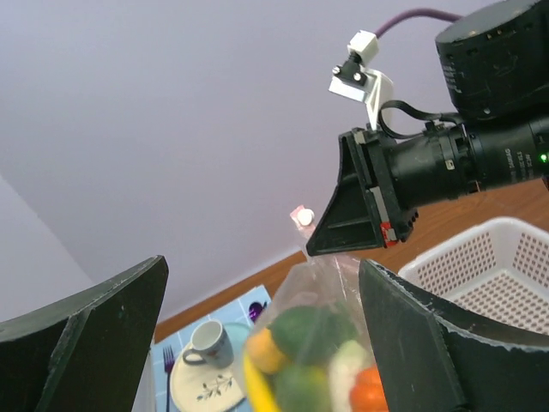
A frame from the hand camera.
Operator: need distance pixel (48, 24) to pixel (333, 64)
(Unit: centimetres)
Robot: 55.4 centimetres
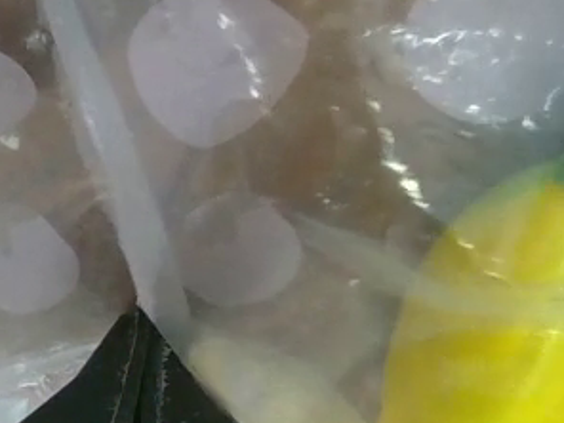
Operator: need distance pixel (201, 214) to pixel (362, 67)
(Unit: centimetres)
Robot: 3.7 centimetres
